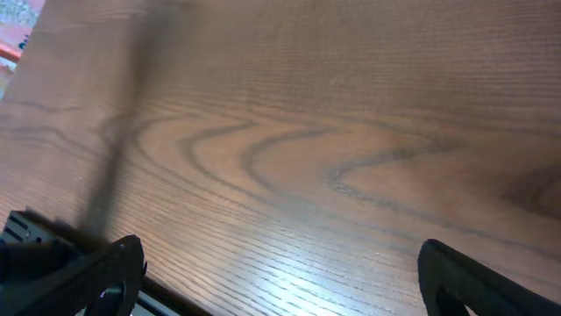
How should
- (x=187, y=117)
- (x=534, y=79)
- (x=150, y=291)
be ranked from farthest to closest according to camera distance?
(x=187, y=117), (x=150, y=291), (x=534, y=79)

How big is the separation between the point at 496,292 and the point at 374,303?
17.6 cm

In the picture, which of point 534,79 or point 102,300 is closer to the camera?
point 102,300

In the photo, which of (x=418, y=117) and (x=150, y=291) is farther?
(x=150, y=291)

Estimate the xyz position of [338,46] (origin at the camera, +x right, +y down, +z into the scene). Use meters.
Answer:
(0.063, -0.113, 0.292)

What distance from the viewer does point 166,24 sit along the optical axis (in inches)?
17.68

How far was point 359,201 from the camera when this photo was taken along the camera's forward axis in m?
0.242

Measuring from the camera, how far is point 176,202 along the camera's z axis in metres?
0.338

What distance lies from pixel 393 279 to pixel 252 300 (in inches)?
5.02

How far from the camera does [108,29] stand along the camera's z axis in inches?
21.12

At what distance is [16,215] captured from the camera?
47.2 centimetres

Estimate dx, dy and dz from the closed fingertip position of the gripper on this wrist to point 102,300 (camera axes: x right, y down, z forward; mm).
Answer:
(-51, 7, -13)

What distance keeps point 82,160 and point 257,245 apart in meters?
0.358

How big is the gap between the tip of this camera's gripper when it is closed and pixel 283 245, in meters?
0.174

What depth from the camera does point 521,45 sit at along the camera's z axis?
0.216m

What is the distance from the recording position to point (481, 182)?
20.5 cm

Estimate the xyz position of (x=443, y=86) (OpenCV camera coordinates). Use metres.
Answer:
(0.137, -0.058, 0.235)

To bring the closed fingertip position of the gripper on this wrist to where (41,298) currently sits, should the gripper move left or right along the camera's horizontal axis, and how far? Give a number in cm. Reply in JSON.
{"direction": "left", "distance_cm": 4.8}

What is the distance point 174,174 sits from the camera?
352mm

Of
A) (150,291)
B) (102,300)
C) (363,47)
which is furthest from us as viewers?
(150,291)

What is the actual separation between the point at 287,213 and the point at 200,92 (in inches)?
7.99

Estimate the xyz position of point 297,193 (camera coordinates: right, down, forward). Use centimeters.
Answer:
(1.9, 3.5, 27.0)

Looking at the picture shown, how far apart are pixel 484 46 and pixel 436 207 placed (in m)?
0.137

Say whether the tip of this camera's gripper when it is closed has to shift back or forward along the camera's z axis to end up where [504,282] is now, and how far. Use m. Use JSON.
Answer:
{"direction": "back", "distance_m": 0.030}

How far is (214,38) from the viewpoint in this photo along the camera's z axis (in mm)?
385

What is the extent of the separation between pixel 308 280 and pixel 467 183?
14.7 cm

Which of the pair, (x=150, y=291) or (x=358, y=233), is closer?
(x=358, y=233)
